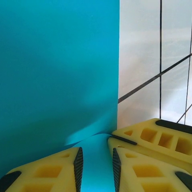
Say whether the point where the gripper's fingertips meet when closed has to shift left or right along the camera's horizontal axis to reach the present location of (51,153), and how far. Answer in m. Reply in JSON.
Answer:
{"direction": "left", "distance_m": 0.028}

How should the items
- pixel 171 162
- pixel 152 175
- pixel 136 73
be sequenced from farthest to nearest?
pixel 136 73 > pixel 171 162 > pixel 152 175

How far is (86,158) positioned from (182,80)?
0.195 meters

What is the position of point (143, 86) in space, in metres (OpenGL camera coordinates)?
(0.048, 0.009, -0.158)

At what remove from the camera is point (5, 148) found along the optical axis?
0.075 m

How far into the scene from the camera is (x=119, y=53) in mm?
122

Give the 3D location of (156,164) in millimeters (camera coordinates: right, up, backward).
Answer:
(27, -30, -68)

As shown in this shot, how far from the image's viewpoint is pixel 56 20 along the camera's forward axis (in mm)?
79

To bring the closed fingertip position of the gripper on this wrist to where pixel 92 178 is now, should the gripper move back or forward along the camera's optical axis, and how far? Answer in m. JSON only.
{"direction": "forward", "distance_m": 0.022}

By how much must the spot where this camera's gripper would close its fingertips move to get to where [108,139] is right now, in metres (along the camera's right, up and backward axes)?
(0.008, 0.001, -0.029)

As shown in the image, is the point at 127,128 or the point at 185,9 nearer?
the point at 127,128

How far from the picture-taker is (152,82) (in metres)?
0.170

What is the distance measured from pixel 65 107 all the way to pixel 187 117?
0.918ft

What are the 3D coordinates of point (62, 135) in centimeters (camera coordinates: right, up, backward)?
(-2.1, -2.5, -9.7)

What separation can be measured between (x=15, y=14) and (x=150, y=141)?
0.376 ft

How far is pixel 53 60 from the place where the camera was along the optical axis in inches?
3.26

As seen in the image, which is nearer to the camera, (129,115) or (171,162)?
(171,162)

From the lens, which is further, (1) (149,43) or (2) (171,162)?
(1) (149,43)

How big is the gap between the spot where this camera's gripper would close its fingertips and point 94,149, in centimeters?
2.5

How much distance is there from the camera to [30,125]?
0.082m

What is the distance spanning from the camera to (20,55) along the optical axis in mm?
71

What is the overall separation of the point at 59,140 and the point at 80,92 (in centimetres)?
3.2

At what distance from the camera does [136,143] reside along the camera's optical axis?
112 millimetres

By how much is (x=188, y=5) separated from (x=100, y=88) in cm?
18.4

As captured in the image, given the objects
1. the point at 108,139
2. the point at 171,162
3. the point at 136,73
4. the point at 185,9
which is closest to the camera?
the point at 171,162

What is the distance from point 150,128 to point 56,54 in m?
0.085

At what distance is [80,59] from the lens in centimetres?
9.5
